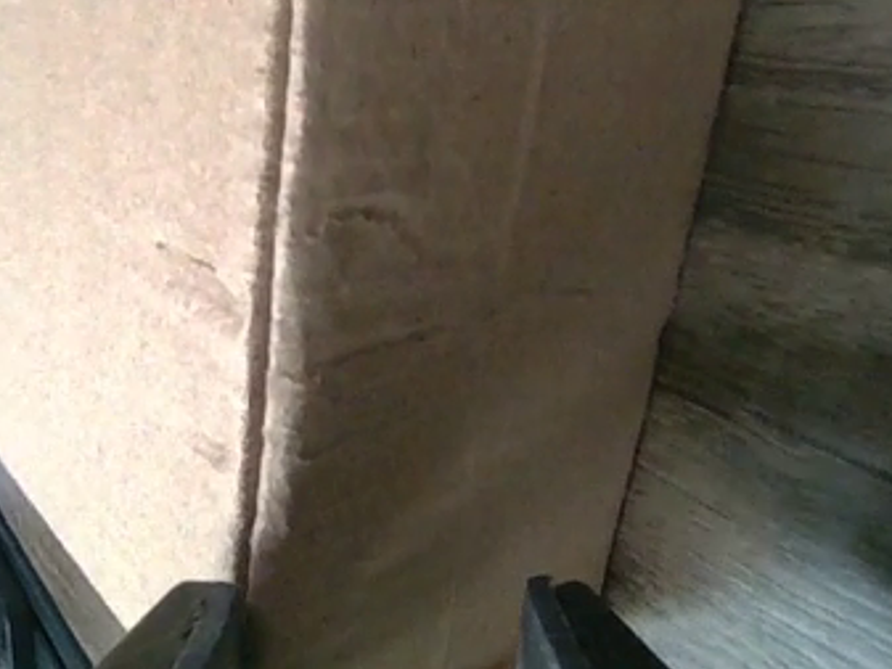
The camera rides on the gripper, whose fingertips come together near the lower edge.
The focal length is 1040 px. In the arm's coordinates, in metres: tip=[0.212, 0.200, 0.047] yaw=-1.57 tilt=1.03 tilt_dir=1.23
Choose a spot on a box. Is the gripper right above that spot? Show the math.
Box: at (255, 128)
Spot straight below the gripper: (382, 639)
Gap right in the image ≈ 0.005 m, ignoring height (the point only appears left of the landing spot because of the viewpoint)
Gap up in the image ≈ 0.047 m
Image right, in the arm's axes = (cos(yaw), sin(yaw)) = (cos(-1.57), sin(-1.57)) = (0.001, -1.000)
Image up, in the arm's axes = (-sin(yaw), cos(yaw)) = (1.000, 0.001)
Move = gap right · image right + gap up · image up = 0.005 · (0.001, -1.000) + 0.047 · (1.000, 0.001) = (0.047, -0.005) m
New position = tip + move = (0.212, 0.200) + (0.047, -0.005) = (0.259, 0.195) m
Distance to move = √(0.047² + (-0.005)²) = 0.047 m
Lined up (within 0.02 m)? 0.047 ≥ 0.02, so no
